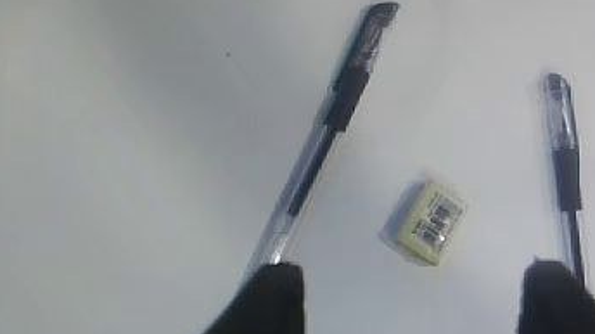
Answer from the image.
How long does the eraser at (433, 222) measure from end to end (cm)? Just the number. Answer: 3.4
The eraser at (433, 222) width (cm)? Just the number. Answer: 2.3
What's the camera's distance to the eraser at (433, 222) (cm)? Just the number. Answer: 37.1
